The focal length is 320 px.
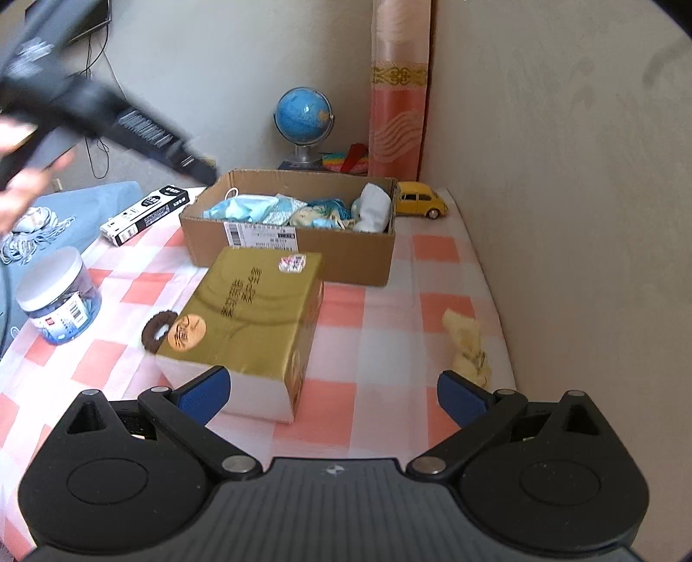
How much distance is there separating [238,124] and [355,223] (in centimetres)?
111.4

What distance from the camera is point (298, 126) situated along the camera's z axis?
97.9cm

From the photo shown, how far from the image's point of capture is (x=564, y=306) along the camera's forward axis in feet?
0.625

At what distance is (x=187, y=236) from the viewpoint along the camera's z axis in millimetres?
322

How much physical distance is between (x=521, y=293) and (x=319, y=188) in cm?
27.6

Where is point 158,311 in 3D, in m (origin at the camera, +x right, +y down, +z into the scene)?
(-0.189, 0.015, 0.303)

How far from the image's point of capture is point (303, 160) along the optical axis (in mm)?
1118

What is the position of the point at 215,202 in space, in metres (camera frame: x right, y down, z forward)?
(-0.156, -0.121, 0.379)

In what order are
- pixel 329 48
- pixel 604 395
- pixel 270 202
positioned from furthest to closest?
1. pixel 329 48
2. pixel 270 202
3. pixel 604 395

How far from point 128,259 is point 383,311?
0.346m

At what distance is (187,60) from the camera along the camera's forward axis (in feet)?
3.129

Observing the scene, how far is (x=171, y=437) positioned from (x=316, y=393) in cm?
18.5

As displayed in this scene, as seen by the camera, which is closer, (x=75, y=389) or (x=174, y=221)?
(x=75, y=389)

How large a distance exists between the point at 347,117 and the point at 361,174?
0.305 m

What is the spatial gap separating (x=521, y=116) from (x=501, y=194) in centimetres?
9.4

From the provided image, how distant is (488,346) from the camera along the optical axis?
0.272 metres

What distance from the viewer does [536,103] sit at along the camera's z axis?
0.212 metres

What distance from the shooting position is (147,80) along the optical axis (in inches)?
39.23

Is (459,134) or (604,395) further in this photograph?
(459,134)

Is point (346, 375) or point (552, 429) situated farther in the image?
point (346, 375)

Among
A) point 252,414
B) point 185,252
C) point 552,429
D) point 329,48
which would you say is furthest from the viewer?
point 329,48

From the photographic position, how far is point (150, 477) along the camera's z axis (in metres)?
0.046

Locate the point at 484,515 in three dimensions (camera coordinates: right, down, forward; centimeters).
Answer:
(2.5, 3.7, 4.0)
